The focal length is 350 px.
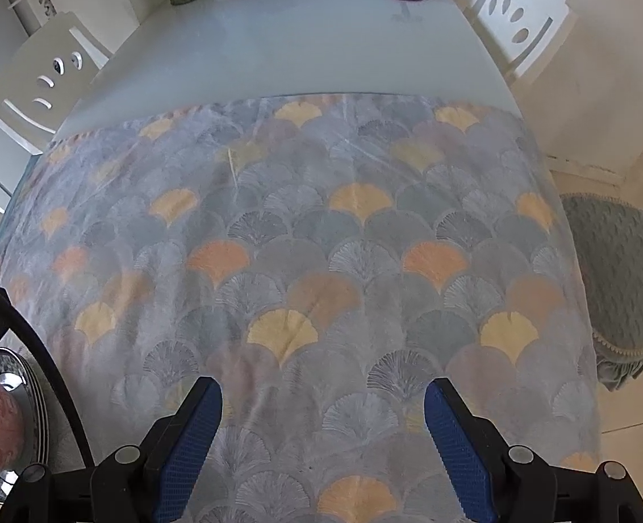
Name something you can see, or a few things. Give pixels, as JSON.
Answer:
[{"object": "cushioned chair", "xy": [621, 285]}]

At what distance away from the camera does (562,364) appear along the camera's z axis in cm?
24.3

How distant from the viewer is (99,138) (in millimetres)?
421

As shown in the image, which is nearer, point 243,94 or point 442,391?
point 442,391

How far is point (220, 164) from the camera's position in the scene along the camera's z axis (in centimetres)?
36.6

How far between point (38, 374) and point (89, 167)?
280 mm

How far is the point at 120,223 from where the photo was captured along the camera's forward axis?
34.2cm

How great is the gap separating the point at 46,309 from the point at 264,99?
36.5cm

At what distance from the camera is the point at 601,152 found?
1.132m

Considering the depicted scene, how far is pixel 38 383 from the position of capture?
0.245 metres

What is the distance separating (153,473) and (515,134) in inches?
18.23

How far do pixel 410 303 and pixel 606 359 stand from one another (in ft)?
2.030

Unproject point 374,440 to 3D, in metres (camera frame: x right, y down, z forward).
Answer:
(0.040, 0.131, 0.232)

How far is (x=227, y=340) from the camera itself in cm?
27.6

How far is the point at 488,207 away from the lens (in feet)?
1.046

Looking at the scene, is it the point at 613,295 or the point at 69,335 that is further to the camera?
the point at 613,295

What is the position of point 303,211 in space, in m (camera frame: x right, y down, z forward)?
(-0.017, -0.047, 0.329)

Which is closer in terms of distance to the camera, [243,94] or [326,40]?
[243,94]
